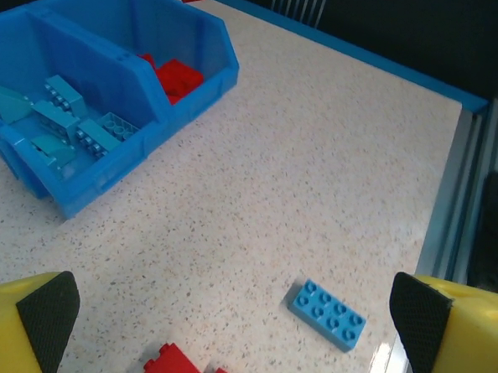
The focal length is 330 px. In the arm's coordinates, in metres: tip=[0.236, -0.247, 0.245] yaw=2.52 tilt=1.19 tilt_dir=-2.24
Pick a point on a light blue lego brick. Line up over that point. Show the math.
Light blue lego brick: at (314, 305)
Where the gripper would land: below the picture
Offset right in the picture ~ 0.101 m
Offset up in the picture ~ 0.070 m
Picture right, in the arm's axes = (cos(yaw), sin(yaw)) = (cos(2.52), sin(2.52)) = (-0.813, 0.582)
Picture up, in the arm's axes = (-sin(yaw), cos(yaw)) = (-0.582, -0.813)
Move = offset right * picture right + offset up * picture up = 0.101 * (-0.813, 0.582) + 0.070 * (-0.582, -0.813) = (-0.123, 0.002) m
Goal = tip + move = (0.236, -0.247) + (-0.123, 0.002) = (0.113, -0.245) m
Distance to move = sqrt((-0.123)**2 + 0.002**2) = 0.123 m
Lined up before the move (within 0.02 m)? 0.123 >= 0.02, so no
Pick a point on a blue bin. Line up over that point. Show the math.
Blue bin: at (83, 35)
Where the gripper would land: below the picture
Offset right in the picture ~ -0.169 m
Offset up in the picture ~ 0.336 m
Picture right, in the arm's axes = (cos(yaw), sin(yaw)) = (cos(2.52), sin(2.52)) = (-0.813, 0.582)
Picture up, in the arm's axes = (-sin(yaw), cos(yaw)) = (-0.582, -0.813)
Move = offset right * picture right + offset up * picture up = -0.169 * (-0.813, 0.582) + 0.336 * (-0.582, -0.813) = (-0.058, -0.372) m
Goal = tip + move = (0.236, -0.247) + (-0.058, -0.372) = (0.178, -0.619) m
Distance to move = sqrt((-0.058)**2 + (-0.372)**2) = 0.376 m
Lined up before the move (within 0.02 m)? 0.376 >= 0.02, so no
